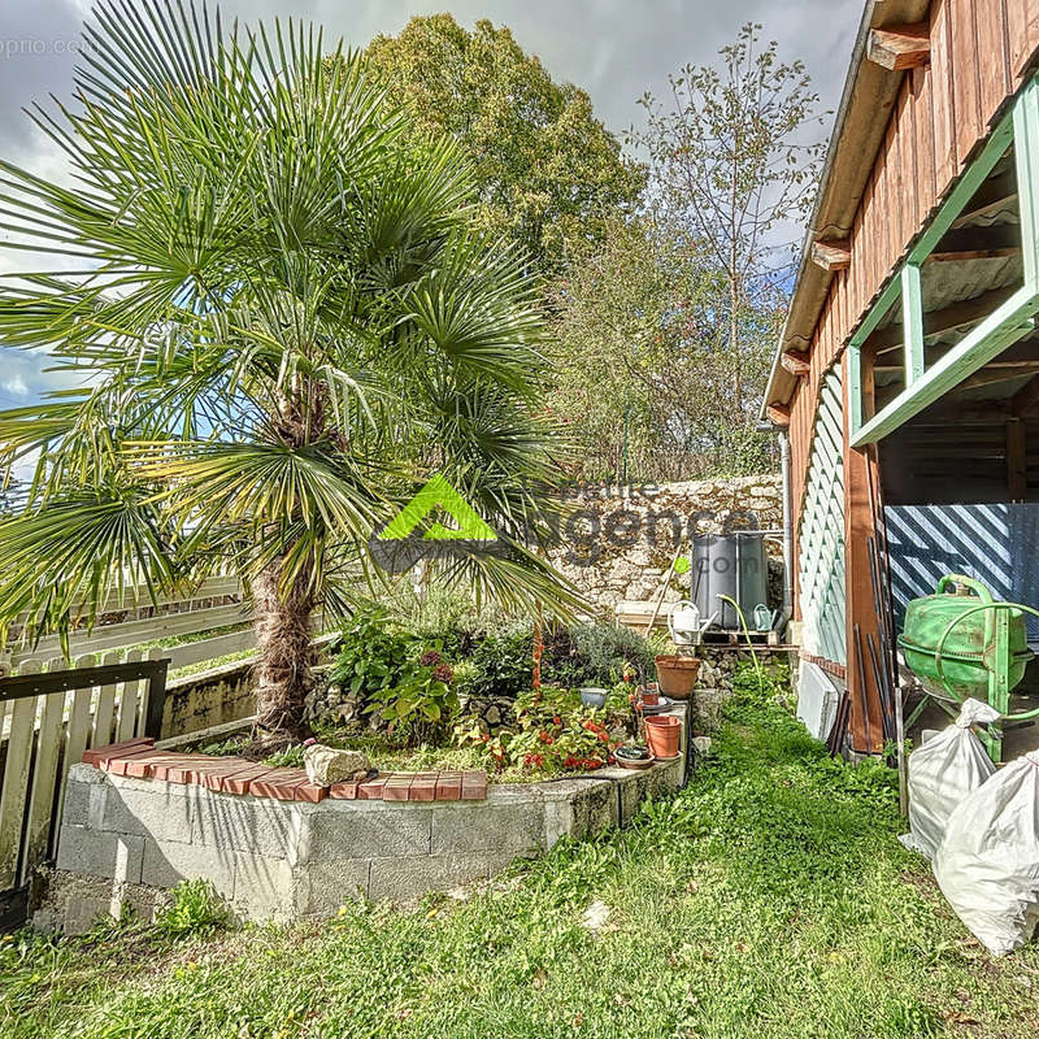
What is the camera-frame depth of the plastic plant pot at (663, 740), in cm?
317.6
